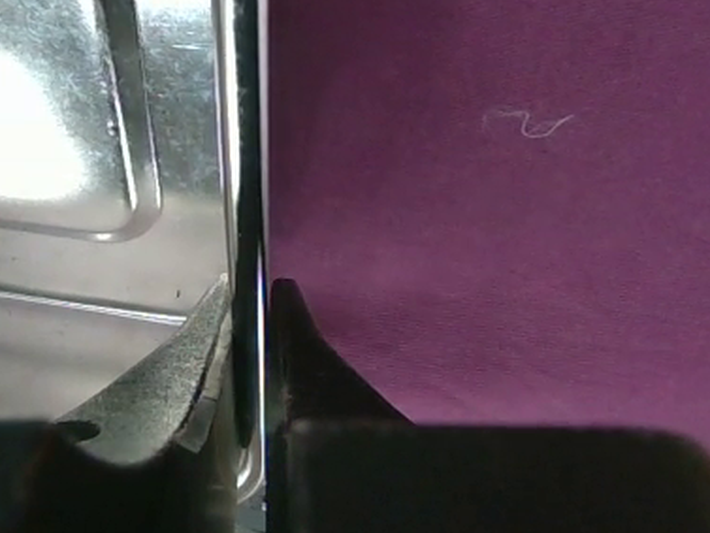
As for the spot at pixel 313,19 and the spot at pixel 709,377, the farther away is the spot at pixel 709,377.
Of the spot at pixel 326,219 and the spot at pixel 228,0, the one sitting further away is the spot at pixel 326,219.
Between the spot at pixel 142,27 and the spot at pixel 302,292, the one that comes first in depth is the spot at pixel 142,27.
The z-distance from the camera to the spot at pixel 580,147 is 13.5 cm.
The estimated distance from the spot at pixel 709,377 to the spot at pixel 313,19 is 11.8 cm.
